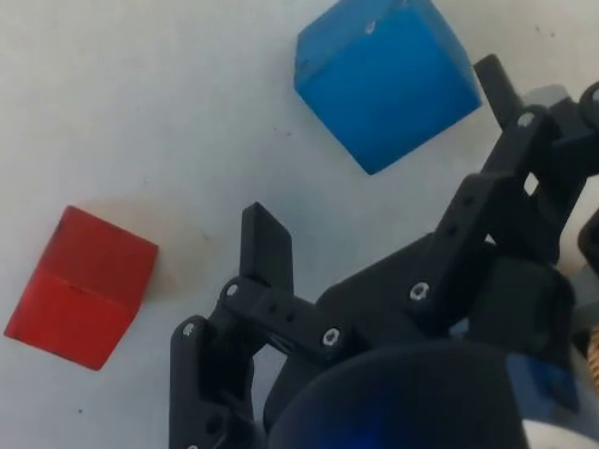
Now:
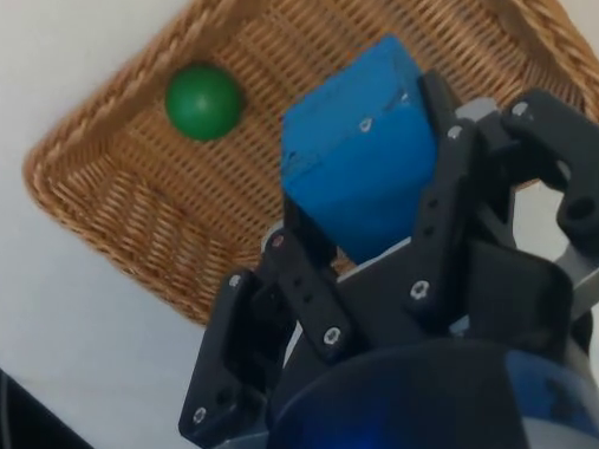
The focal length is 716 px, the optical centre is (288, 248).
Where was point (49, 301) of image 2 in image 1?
out of view
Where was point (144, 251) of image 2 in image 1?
out of view
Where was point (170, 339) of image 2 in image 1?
out of view
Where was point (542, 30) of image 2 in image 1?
out of view
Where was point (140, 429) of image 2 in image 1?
out of view
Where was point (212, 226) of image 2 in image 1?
out of view
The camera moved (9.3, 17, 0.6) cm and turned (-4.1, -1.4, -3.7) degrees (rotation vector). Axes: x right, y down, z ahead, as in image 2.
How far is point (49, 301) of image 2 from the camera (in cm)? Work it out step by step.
Match in image 1: out of view, so can't triangulate
Depth ≈ 59.6 cm
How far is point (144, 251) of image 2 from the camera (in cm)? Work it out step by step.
Match in image 1: out of view, so can't triangulate
Depth ≈ 47.2 cm
